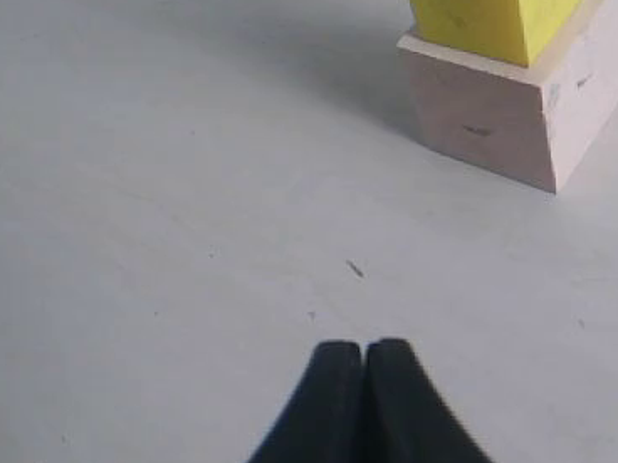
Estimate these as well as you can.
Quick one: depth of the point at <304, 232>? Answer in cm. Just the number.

45

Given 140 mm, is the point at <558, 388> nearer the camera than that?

no

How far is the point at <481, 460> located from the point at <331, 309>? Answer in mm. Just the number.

330

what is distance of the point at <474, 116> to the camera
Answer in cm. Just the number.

39

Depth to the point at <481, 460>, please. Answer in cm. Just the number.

9

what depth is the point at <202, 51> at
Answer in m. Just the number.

0.57

